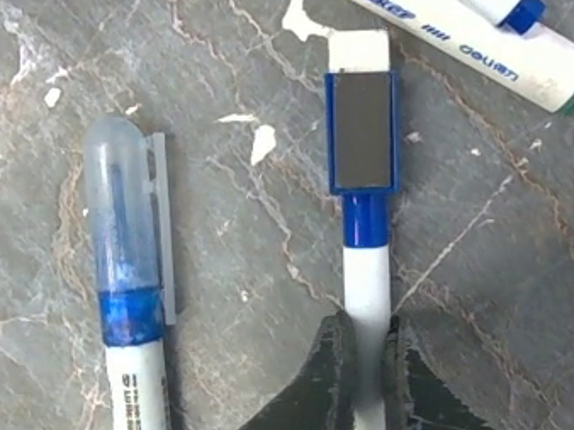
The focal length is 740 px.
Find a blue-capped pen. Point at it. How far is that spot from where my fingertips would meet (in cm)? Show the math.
Where the fingertips would meet: at (374, 331), depth ≈ 15.0 cm
Blue-capped pen: at (128, 196), depth ≈ 14.2 cm
Ahead = object depth - fingertip depth = 14.2 - 15.0 = -0.8 cm
Right of the fingertips ≈ -4.7 cm
Down from the fingertips ≈ -2.7 cm
Total distance = sqrt(ahead^2 + right^2 + down^2) = sqrt((-0.8)^2 + (-4.7)^2 + (-2.7)^2) = 5.5 cm
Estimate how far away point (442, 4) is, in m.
0.129
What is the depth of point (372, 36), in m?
0.135
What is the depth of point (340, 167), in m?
0.135
